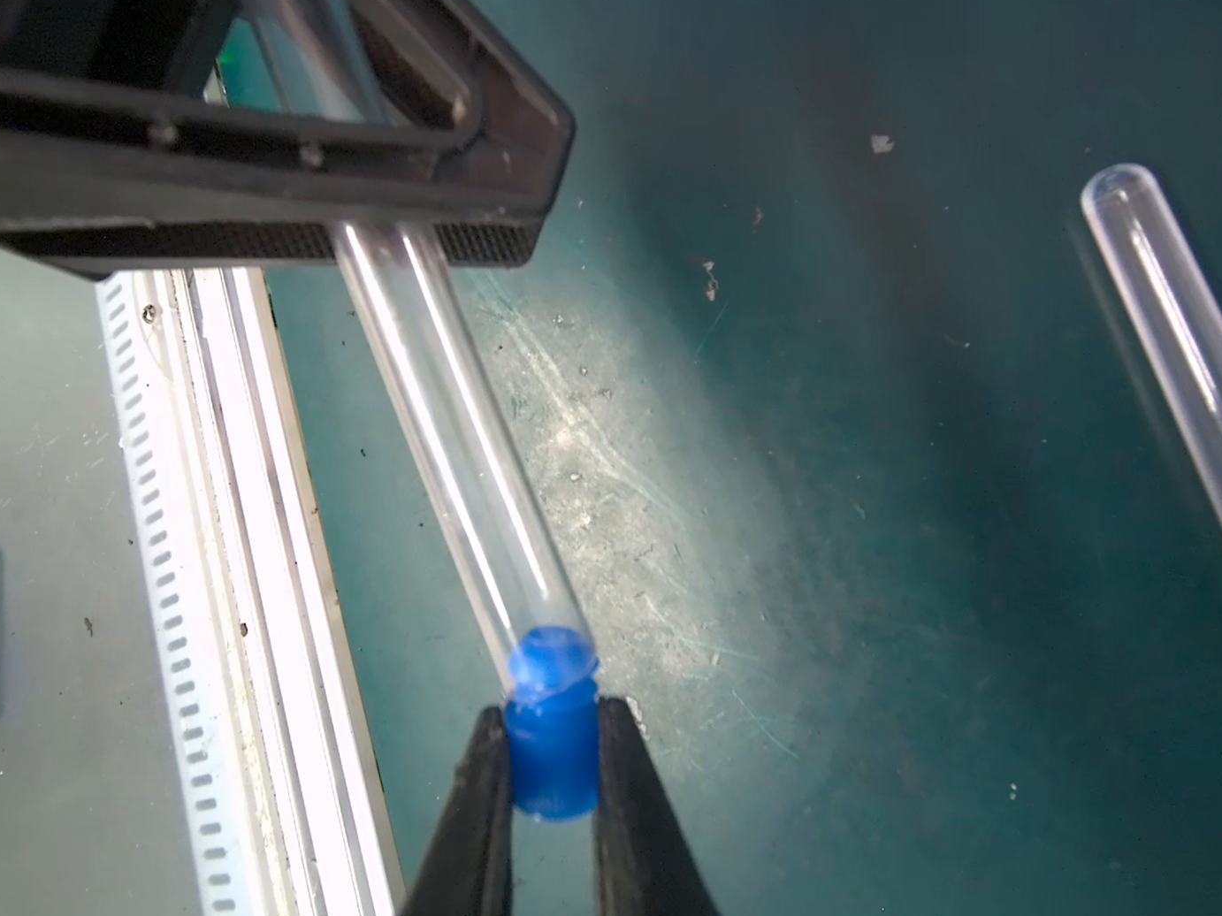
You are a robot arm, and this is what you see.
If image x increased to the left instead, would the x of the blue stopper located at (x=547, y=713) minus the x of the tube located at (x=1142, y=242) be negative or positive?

positive

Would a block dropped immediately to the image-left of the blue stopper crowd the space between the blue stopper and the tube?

no

